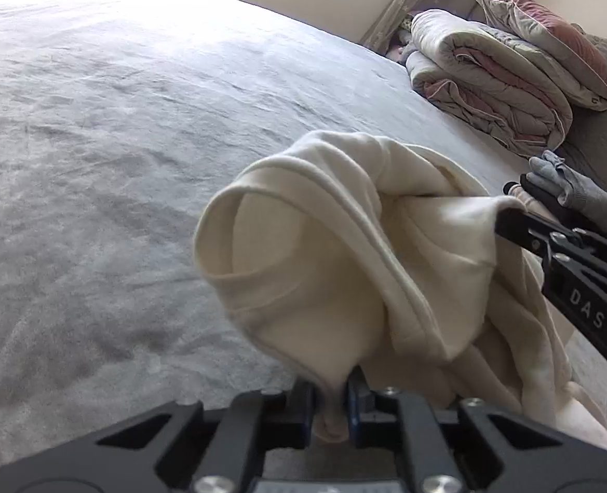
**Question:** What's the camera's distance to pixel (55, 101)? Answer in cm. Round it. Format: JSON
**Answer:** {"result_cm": 28}

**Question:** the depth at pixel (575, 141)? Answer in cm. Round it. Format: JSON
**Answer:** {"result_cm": 103}

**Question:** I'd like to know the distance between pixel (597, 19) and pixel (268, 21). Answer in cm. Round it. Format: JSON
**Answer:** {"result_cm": 145}

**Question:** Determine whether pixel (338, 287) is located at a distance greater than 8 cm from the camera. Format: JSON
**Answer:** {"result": true}

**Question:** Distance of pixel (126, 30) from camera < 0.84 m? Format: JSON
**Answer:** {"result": true}

